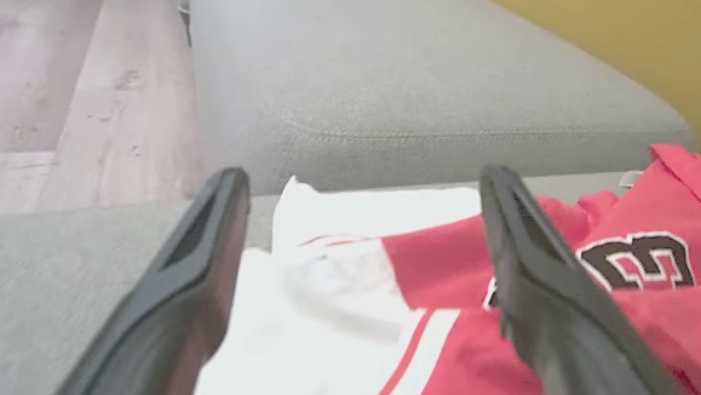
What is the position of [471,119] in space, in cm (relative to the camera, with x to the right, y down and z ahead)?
(12.6, -8.2, 61.1)

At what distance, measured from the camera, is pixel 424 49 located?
71.6 centimetres

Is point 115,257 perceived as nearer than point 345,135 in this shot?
Yes

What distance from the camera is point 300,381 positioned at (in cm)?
22.7

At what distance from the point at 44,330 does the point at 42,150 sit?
968mm

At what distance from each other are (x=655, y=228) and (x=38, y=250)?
13.59 inches

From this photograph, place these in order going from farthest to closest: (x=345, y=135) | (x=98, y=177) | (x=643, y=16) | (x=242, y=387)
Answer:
1. (x=98, y=177)
2. (x=643, y=16)
3. (x=345, y=135)
4. (x=242, y=387)

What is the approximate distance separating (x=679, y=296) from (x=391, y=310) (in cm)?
13.3

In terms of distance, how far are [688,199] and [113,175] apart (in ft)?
3.080

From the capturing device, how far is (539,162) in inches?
24.52

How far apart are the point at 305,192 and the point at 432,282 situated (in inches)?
5.71

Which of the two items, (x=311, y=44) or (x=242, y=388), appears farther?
(x=311, y=44)

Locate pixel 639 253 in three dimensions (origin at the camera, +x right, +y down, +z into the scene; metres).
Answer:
(0.147, 0.028, 0.301)

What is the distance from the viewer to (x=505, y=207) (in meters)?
0.095

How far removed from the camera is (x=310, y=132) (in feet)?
1.867

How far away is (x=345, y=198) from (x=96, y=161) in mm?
845

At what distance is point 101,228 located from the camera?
341 mm

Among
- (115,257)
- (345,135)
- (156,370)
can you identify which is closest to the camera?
(156,370)

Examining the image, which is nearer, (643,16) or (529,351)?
(529,351)

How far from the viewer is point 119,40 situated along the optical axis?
1.661 m

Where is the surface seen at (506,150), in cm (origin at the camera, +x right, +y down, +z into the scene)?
(16.1, -4.9, 60.9)

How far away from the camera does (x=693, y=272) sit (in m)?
0.322

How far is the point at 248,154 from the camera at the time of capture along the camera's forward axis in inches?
23.73
